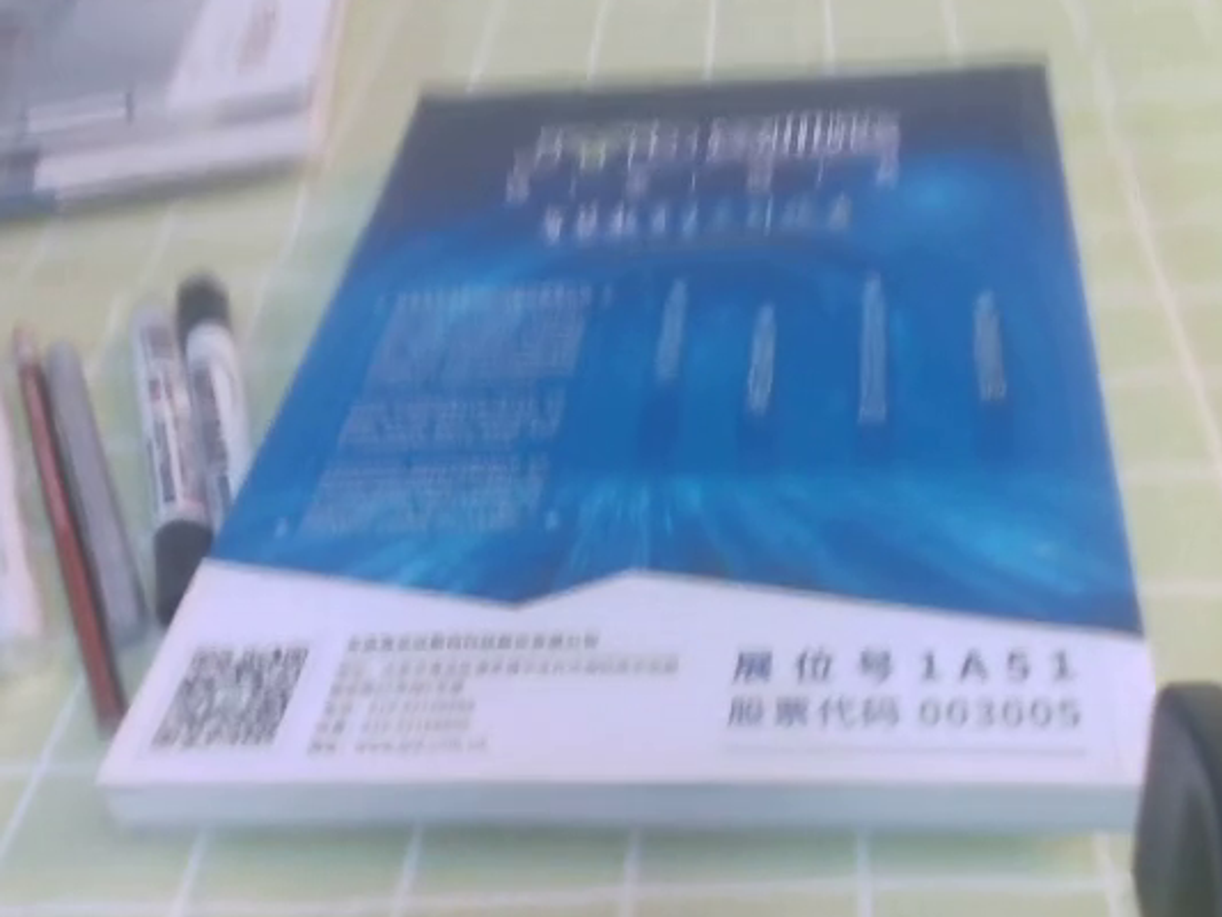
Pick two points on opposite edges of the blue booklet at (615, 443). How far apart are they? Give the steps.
Actual size ≈ 21.0 cm
Edge pixels: (265, 441), (1108, 447)
Size in the image = sqrt((1108 - 265)^2 + (447 - 441)^2) = 843 px
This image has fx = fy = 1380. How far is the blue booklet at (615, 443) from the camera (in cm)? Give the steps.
Distance = focal length * actual size / size in the image = 1380 * 21.0 / 843 = 34.4 cm
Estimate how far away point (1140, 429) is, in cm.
37.5
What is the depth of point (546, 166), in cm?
44.6
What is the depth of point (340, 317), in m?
0.40
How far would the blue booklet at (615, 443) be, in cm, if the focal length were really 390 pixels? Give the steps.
Distance = focal length * actual size / size in the image = 390 * 21.0 / 843 = 9.7 cm
